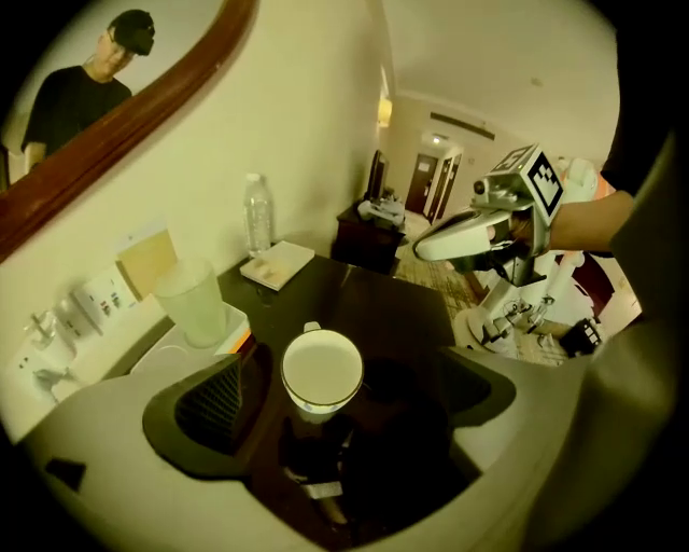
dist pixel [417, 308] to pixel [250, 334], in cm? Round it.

about 35 cm

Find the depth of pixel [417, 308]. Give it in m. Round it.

about 0.35 m

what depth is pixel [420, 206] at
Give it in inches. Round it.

about 164 in

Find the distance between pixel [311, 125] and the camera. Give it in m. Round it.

about 0.49 m

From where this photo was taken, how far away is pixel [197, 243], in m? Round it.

about 0.28 m

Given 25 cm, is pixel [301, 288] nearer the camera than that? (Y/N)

N

